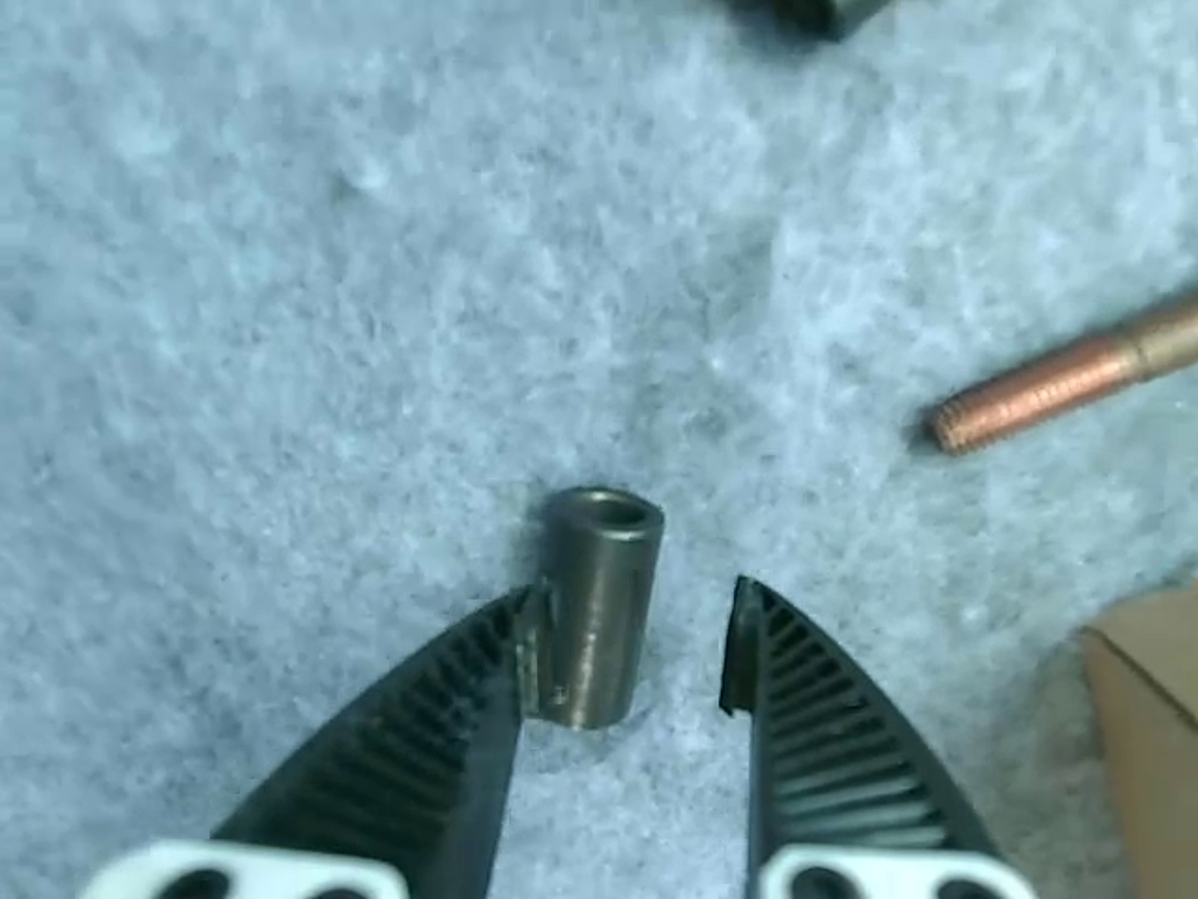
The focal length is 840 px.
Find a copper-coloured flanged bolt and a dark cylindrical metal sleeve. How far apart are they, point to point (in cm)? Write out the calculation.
Copper-coloured flanged bolt: at (1154, 345), depth ≈ 12.4 cm
Dark cylindrical metal sleeve: at (601, 529), depth ≈ 11.7 cm
Offset in the image plane ≈ 8.5 cm
Depth offset = 12.4 - 11.7 = 0.7 cm
Total distance = √(offset in the image plane² + depth offset²) = √(8.5² + 0.7²) = 8.5 cm
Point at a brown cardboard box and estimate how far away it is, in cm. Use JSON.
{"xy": [1142, 647], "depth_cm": 13.4}
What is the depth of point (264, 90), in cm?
11.5
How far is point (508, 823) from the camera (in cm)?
15.4
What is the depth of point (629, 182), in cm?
11.9
